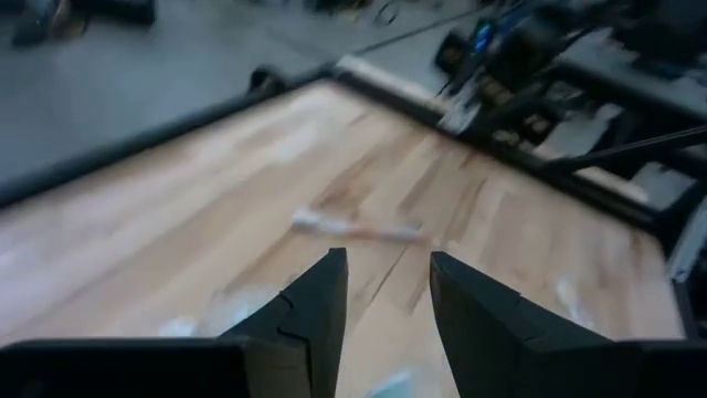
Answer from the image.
1. distance camera pixel [461, 309]
Measure in cm.
8.1 centimetres
2. From where this photo was taken, how far away is pixel [183, 163]? Measure in cm.
48.2 centimetres
3. Tell me the distance between the camera and pixel [107, 131]. Measure in cm.
174.3 centimetres
4. Please tell me the depth of pixel [636, 40] as seen from the camera. Measure in cm.
99.1 centimetres
